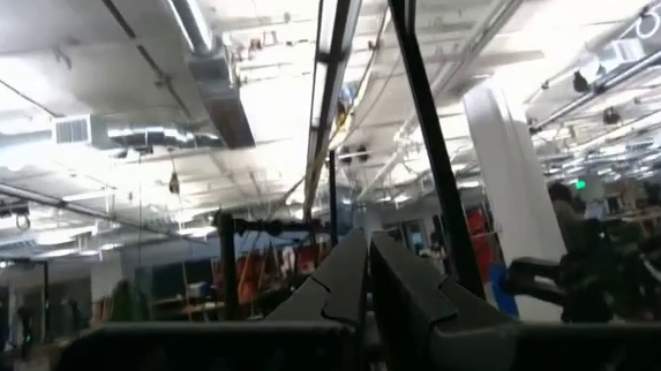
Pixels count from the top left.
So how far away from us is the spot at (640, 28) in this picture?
Roughly 129.6 in.

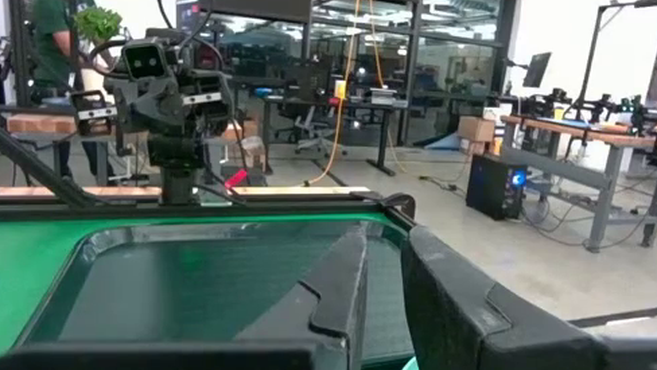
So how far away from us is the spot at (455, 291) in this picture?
Roughly 2.7 in.

